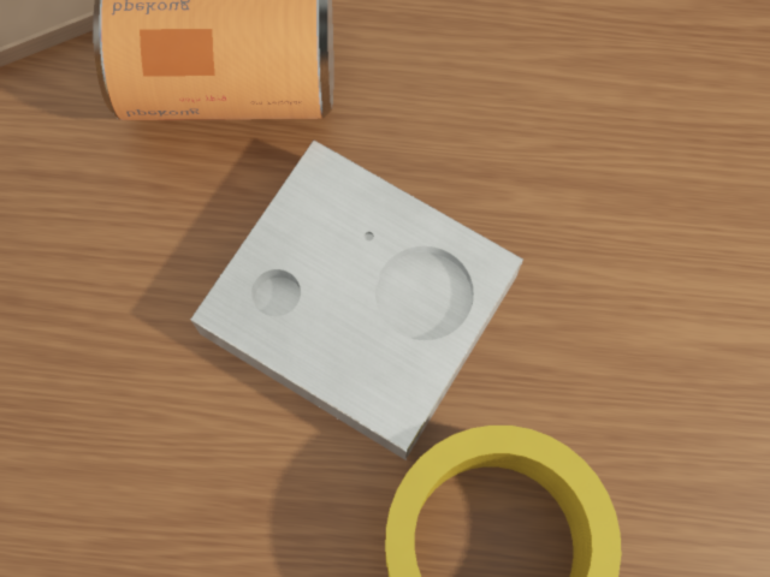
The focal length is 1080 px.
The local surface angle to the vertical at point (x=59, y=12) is 90°.
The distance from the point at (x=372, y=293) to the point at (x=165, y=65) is 145 millimeters.
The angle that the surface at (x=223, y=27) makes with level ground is 17°.
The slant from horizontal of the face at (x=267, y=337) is 0°.
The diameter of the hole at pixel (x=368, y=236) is 5 millimeters.
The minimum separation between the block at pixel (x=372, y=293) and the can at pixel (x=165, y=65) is 12 millimeters.
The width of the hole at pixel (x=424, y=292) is 47 millimeters.
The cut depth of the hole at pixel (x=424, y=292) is 9 millimeters.
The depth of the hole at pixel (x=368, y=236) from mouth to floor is 3 millimeters.
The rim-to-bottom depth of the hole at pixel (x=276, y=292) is 13 millimeters.
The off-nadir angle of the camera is 16°.
